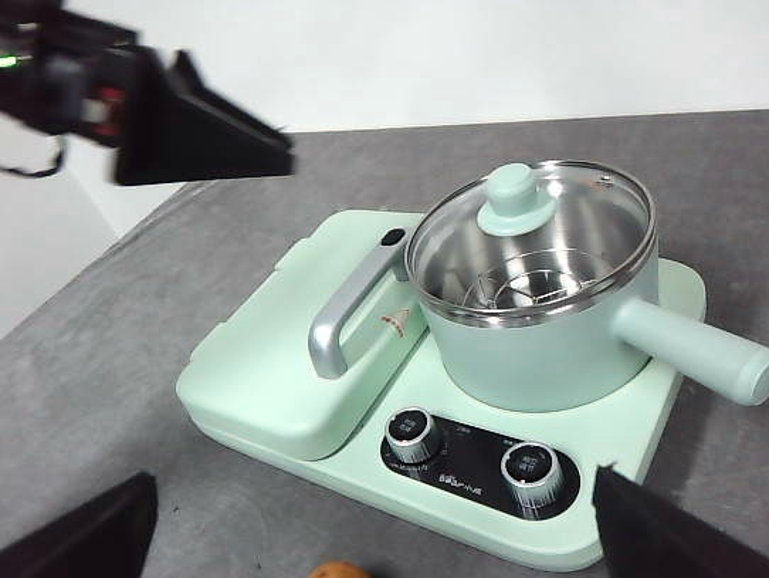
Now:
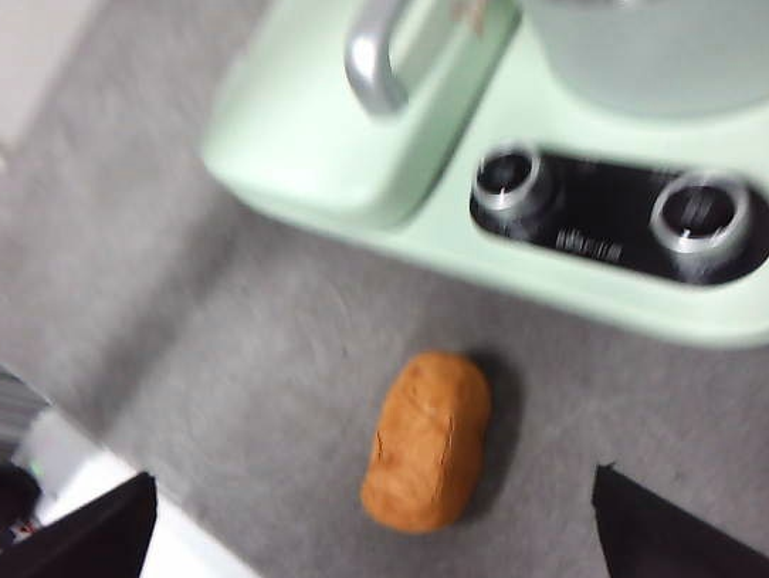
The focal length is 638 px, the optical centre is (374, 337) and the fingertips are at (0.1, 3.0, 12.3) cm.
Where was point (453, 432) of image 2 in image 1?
out of view
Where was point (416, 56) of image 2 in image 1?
[356, 342]
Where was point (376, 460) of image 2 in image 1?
out of view
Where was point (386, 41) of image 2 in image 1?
[339, 328]
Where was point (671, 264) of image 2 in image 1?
[513, 501]
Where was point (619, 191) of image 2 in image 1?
[482, 447]
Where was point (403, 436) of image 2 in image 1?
out of view
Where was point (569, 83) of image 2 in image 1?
[456, 374]
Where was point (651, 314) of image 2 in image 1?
[498, 536]
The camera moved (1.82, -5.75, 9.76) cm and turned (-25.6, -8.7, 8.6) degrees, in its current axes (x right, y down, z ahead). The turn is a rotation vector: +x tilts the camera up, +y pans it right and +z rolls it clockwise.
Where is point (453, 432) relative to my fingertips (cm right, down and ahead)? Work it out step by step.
Match in image 1: out of view, so can't triangulate
Depth by eye ≈ 30.2 cm
Right of the camera = (x − centre x) × depth ÷ focal length = (453 − 374) × 30.2 ÷ 638 = 3.7 cm
Down from the camera = (y − centre y) × depth ÷ focal length = (432 − 337) × 30.2 ÷ 638 = 4.5 cm
Offset = (right, down, depth) − fingertips = (3.7, 4.5, 30.2) − (0.1, 3.0, 12.3) = (3.6, 1.5, 17.9) cm
If I closed now, would that point be between the fingertips? no
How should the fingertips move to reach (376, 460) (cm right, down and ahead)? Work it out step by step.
Match in image 1: out of view, so can't triangulate
Depth by eye ≈ 31.4 cm
Right of the camera = (x − centre x) × depth ÷ focal length = (376 − 374) × 31.4 ÷ 638 = 0.1 cm
Down from the camera = (y − centre y) × depth ÷ focal length = (460 − 337) × 31.4 ÷ 638 = 6.1 cm
Offset = (right, down, depth) − fingertips = (0.1, 6.1, 31.4) − (0.1, 3.0, 12.3) = (0.0, 3.1, 19.1) cm
If I closed now, would that point be between the fingertips? no
